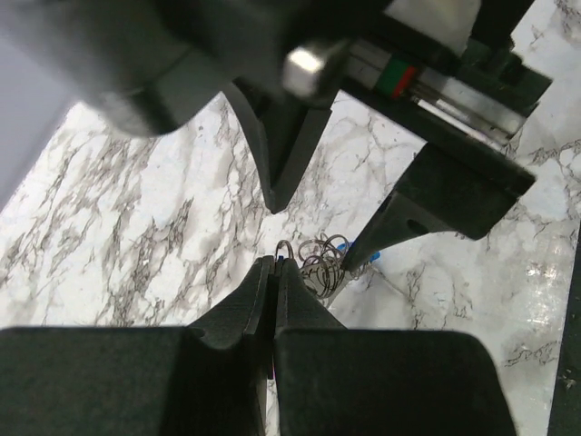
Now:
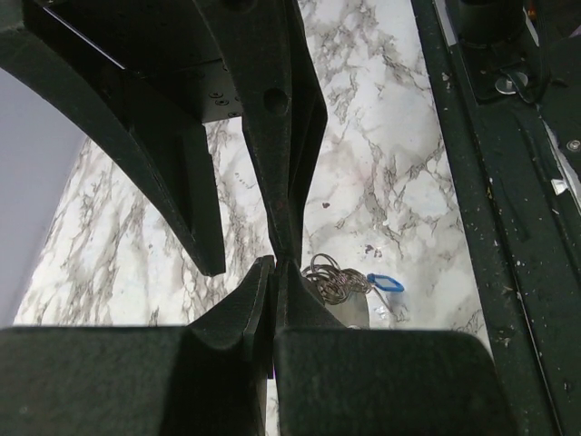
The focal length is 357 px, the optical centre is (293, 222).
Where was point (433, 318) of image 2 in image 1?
[498, 329]
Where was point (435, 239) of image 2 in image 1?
[536, 244]
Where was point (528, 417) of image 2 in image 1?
out of view
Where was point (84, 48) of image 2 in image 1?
moved
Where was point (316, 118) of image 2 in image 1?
moved
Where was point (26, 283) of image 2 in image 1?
[60, 120]
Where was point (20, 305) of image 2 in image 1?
[50, 140]
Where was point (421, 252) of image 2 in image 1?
[513, 253]
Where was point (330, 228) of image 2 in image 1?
hidden
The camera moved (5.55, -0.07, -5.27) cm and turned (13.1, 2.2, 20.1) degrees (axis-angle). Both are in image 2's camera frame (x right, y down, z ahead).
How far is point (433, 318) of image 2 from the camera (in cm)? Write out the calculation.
In image 1: (498, 329)
Lens distortion: small
With the camera's turn undone = (498, 329) rotated by (-13.1, -2.2, -20.1) degrees = (534, 338)
Parallax in x = 534 - 433 = 101 px
Pixels from centre = 534 - 293 = 241 px
Depth = (focal length · move right - pixels from centre · move ahead) / parallax = (357 · 5.55 - 241 · (-5.27)) / 101 = (1981.35 - (-1270.07)) / 101 = 3251.42 / 101 = 32.2 cm
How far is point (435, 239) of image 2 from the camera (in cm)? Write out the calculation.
In image 1: (536, 244)
Lens distortion: small
With the camera's turn undone = (536, 244) rotated by (-13.1, -2.2, -20.1) degrees = (527, 242)
Parallax in x = 527 - 435 = 92 px
Pixels from centre = 527 - 293 = 234 px
Depth = (focal length · move right - pixels from centre · move ahead) / parallax = (357 · 5.55 - 234 · (-5.27)) / 92 = (1981.35 - (-1233.18)) / 92 = 3214.53 / 92 = 34.9 cm
